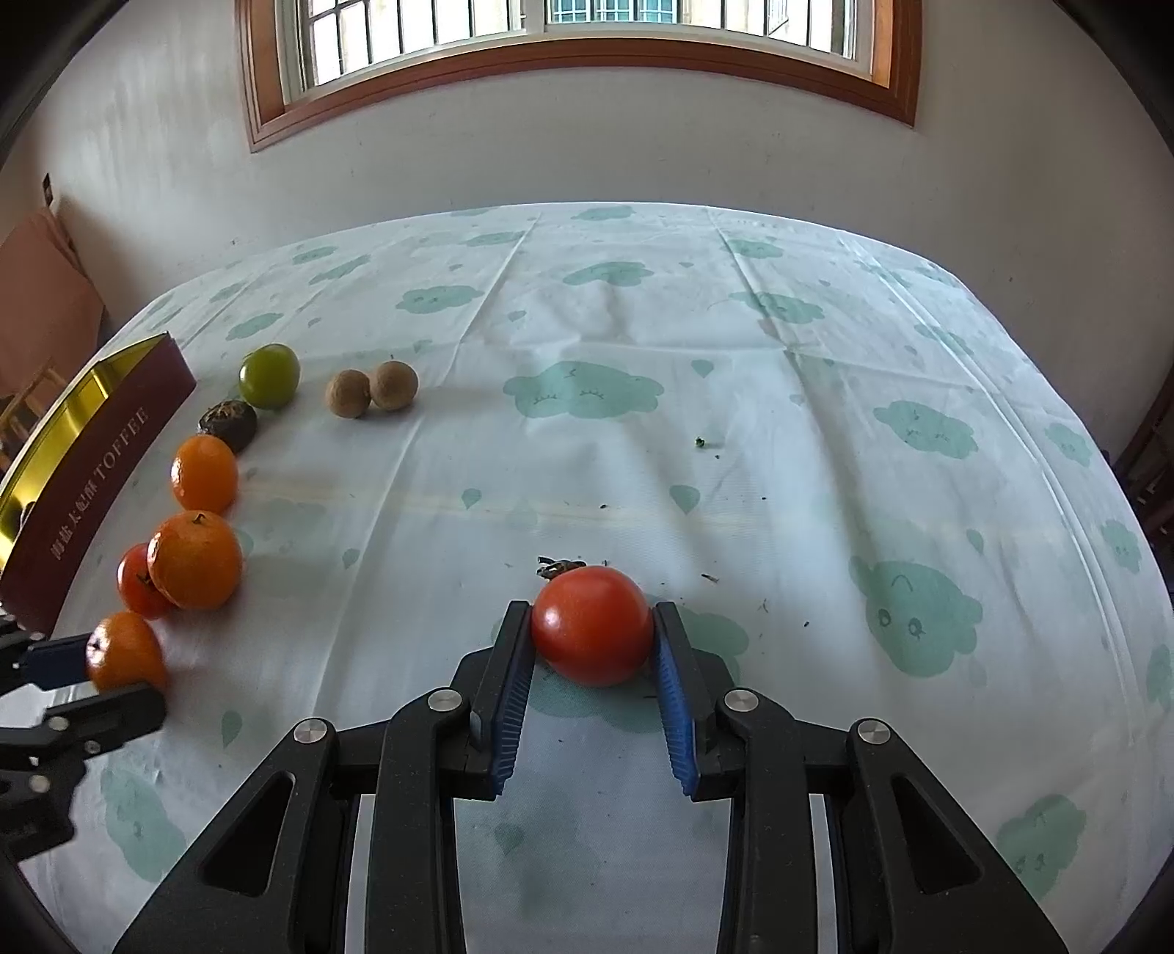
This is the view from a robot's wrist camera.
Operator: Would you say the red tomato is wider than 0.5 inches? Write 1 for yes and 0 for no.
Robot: 1
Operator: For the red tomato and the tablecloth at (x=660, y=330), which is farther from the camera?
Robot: the tablecloth
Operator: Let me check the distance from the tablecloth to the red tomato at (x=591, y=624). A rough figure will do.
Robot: around 7 inches
